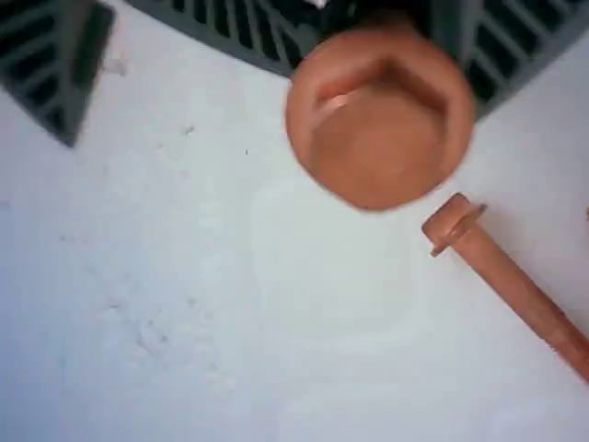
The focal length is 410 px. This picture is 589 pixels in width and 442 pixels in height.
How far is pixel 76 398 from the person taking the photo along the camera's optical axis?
0.223m

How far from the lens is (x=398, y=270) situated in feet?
0.920

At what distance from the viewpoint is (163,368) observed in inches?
9.29

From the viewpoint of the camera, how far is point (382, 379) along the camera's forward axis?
0.266 metres

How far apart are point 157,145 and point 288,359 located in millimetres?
155

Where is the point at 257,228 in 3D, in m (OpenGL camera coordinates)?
(-0.024, -0.005, -0.266)

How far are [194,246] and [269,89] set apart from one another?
0.117 m

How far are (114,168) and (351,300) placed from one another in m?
0.169

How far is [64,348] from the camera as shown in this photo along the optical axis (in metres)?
0.226

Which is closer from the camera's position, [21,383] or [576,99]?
[21,383]

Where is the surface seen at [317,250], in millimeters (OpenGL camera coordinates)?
(15, -19, -272)

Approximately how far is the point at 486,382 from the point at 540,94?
0.211m

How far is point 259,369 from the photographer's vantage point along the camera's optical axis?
24.9 centimetres

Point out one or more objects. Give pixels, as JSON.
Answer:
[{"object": "spare bolt", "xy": [506, 277]}]

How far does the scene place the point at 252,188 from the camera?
0.885 feet

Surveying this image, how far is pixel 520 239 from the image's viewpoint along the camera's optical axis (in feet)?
0.936

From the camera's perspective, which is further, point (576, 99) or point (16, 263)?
point (576, 99)
